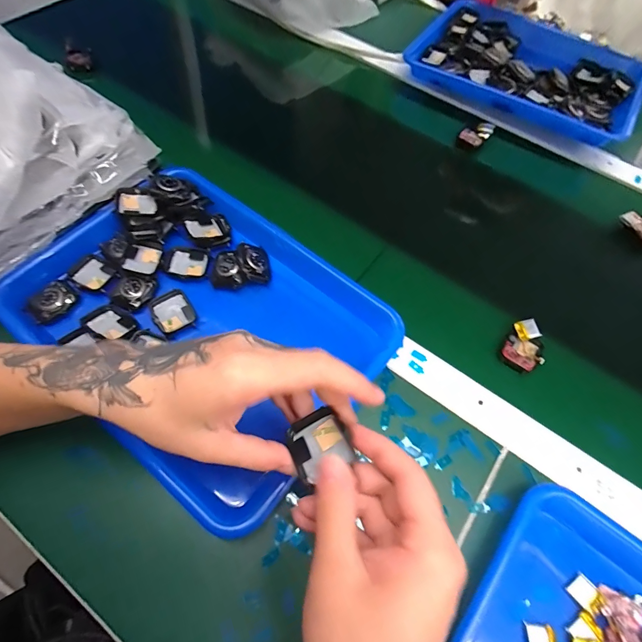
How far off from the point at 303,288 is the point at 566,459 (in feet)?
0.967

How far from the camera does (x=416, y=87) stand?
0.607 meters

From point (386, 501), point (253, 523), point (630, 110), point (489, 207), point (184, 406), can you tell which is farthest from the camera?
point (489, 207)

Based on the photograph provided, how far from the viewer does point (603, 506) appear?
1.055ft

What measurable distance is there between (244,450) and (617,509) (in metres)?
0.329

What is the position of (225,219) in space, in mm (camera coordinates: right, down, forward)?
(-109, -113, 421)

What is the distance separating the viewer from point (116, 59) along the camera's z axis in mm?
813

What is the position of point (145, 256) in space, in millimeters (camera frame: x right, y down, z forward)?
(-187, -66, 389)

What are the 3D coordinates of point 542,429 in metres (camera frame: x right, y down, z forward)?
(0.207, 0.103, 0.353)

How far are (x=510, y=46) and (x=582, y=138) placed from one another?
0.208m

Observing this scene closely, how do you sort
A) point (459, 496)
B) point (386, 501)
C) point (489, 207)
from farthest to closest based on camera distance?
point (489, 207), point (459, 496), point (386, 501)

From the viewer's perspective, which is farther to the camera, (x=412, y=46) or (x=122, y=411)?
(x=412, y=46)

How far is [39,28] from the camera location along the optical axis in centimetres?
74.2

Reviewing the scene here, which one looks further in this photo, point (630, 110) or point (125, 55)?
point (125, 55)

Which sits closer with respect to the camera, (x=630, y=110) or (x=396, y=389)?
(x=396, y=389)

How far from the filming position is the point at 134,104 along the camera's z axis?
0.573 metres

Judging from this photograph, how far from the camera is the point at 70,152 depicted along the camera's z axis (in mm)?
358

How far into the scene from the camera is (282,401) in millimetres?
245

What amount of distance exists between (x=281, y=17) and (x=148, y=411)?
2.294 ft

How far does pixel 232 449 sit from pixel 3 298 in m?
0.304

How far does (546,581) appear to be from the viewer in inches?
11.35

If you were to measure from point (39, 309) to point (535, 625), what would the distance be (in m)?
0.505

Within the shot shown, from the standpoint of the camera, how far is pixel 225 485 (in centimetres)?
28.1
